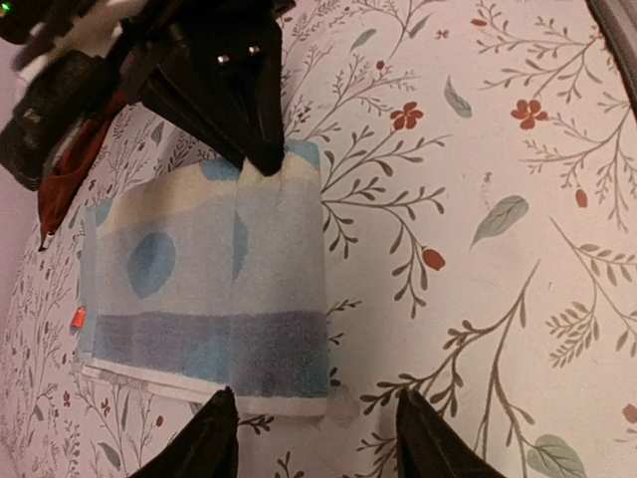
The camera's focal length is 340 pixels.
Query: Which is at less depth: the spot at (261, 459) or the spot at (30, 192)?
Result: The spot at (261, 459).
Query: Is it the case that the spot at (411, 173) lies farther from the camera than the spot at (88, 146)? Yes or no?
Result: No.
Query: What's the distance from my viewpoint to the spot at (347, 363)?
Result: ~13.4 centimeters.
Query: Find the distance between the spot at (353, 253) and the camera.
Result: ~15.1 centimeters.
